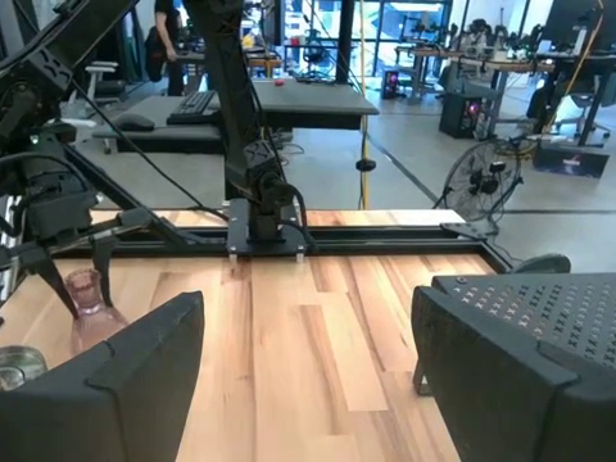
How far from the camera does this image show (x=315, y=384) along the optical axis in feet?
1.473

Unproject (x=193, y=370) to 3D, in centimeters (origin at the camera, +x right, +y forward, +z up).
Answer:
(-2.6, 9.1, -3.1)

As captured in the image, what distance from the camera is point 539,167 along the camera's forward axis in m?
4.079

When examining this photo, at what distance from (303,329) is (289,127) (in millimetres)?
783

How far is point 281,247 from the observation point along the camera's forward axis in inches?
26.50

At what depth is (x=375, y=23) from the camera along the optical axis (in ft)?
17.331

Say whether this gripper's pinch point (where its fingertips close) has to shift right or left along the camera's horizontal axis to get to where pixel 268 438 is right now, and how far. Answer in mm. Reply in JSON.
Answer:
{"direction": "left", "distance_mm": 38}

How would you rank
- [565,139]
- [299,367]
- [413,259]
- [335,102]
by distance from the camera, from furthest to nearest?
[565,139] → [335,102] → [413,259] → [299,367]

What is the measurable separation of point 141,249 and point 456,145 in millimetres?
4556

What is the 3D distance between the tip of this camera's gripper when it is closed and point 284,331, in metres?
0.424

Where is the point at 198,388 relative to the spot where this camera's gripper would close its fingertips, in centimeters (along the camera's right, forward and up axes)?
(-11.7, 31.9, -14.6)

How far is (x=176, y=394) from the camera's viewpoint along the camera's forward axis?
8.0 centimetres

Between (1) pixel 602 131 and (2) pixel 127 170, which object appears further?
(1) pixel 602 131

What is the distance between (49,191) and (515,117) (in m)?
5.222

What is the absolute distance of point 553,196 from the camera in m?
3.460

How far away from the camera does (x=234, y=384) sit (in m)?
0.439

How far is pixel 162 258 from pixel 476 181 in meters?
2.502

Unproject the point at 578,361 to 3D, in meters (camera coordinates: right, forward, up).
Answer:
(0.044, 0.071, -0.021)

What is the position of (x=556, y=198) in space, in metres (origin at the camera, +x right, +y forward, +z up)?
(1.946, 3.434, 0.257)

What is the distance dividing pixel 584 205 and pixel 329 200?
1.927 meters

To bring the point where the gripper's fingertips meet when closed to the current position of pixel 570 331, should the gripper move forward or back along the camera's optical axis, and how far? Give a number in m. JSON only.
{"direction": "forward", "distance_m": 0.232}

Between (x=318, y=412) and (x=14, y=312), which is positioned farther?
(x=14, y=312)

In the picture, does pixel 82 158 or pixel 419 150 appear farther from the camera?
pixel 419 150

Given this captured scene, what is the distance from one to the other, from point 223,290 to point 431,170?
3633mm

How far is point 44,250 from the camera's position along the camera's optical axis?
405 millimetres

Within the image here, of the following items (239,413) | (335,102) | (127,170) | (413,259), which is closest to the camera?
(239,413)

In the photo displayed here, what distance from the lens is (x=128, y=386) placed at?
0.059 m
